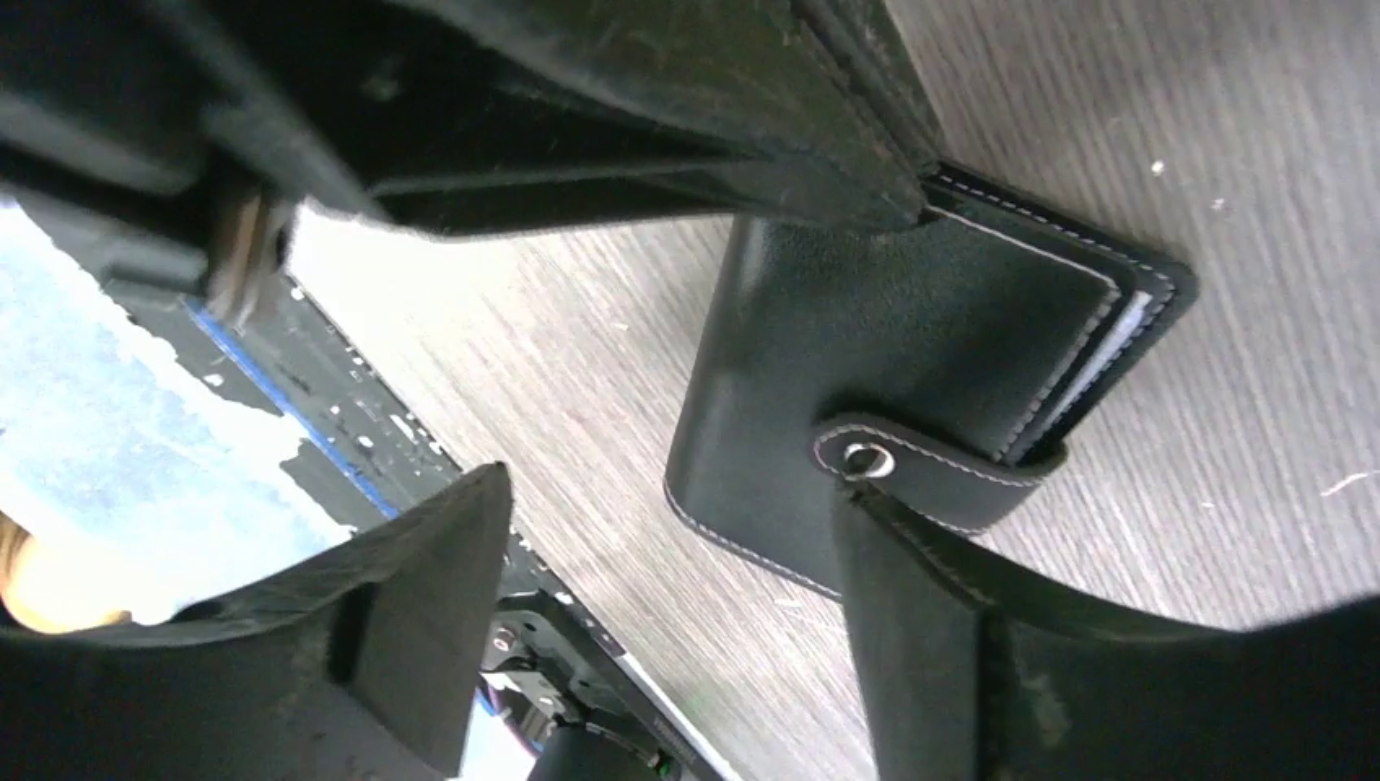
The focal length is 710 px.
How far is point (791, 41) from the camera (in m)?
0.07
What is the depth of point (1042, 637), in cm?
6.4
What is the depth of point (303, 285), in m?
0.23
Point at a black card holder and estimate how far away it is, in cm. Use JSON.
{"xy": [917, 349], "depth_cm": 12.9}
